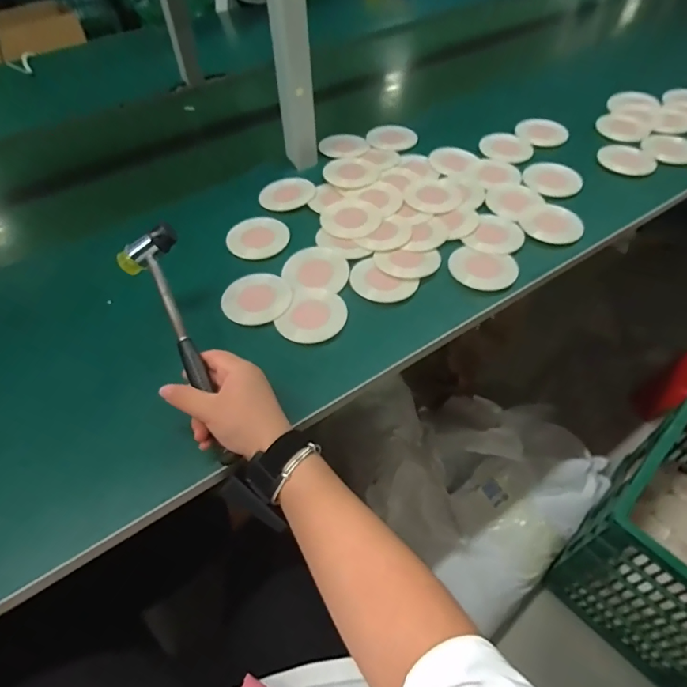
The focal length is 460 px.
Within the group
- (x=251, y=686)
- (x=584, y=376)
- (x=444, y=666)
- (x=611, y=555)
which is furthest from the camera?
(x=584, y=376)

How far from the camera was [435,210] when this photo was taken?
0.670 m

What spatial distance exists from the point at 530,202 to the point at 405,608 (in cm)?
57.7

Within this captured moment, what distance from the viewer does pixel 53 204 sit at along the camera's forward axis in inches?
30.38

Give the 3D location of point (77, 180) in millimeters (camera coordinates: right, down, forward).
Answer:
(-472, -289, 811)

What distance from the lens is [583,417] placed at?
1333 millimetres

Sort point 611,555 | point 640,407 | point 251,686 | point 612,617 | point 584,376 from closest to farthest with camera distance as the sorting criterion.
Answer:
point 251,686 < point 611,555 < point 612,617 < point 640,407 < point 584,376

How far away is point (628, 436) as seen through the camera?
1200mm

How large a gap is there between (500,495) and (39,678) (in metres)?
0.829

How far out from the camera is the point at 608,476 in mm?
1098

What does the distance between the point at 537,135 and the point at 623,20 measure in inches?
51.37

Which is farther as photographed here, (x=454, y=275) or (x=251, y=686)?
(x=454, y=275)

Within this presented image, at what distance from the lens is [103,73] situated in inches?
48.84

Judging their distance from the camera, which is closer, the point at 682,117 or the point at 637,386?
the point at 682,117

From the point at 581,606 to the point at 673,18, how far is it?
1.954m

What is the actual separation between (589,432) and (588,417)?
60mm

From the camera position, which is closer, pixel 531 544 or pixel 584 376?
pixel 531 544

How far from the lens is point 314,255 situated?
597 millimetres

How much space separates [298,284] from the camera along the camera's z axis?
0.579m

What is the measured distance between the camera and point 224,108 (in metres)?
1.292

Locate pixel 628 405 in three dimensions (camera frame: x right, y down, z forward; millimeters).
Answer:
(789, 174, 1287)

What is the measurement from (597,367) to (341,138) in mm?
1107

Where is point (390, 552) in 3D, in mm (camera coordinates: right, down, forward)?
(37, 162, 356)
